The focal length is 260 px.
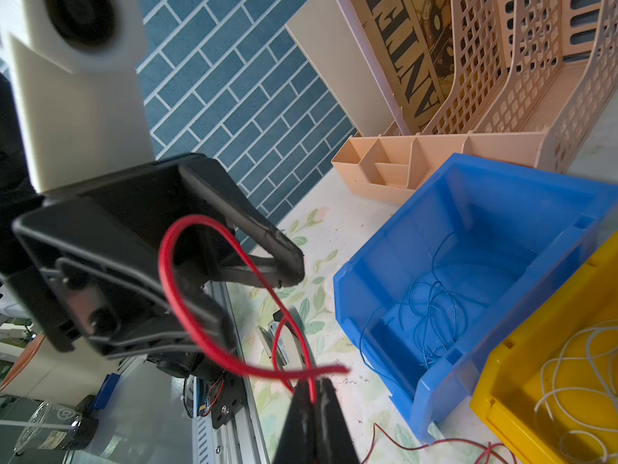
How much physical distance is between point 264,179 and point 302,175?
11.1 cm

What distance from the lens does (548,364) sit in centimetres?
24.2

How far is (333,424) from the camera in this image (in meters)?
0.069

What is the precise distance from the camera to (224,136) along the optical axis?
63.3cm

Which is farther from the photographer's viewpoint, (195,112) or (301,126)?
(301,126)

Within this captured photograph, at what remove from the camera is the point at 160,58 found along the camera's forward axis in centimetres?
53.1

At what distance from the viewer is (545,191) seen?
23.7cm

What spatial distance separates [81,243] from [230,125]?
60.0 cm

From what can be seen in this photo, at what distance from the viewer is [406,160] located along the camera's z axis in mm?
461

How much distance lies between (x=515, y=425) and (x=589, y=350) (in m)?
0.104

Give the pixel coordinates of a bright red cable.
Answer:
(170, 281)

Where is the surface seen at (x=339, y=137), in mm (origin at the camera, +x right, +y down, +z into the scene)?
(87, -250, 756)

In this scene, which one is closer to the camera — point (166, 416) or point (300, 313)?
point (300, 313)

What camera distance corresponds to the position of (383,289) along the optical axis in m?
0.344

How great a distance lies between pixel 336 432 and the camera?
0.219 feet

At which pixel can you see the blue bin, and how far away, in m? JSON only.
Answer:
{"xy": [375, 289], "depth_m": 0.338}

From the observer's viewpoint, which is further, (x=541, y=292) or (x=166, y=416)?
(x=166, y=416)

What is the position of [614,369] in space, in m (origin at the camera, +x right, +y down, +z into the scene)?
(0.259, 0.108, 0.218)

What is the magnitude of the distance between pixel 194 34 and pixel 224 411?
2.189 feet
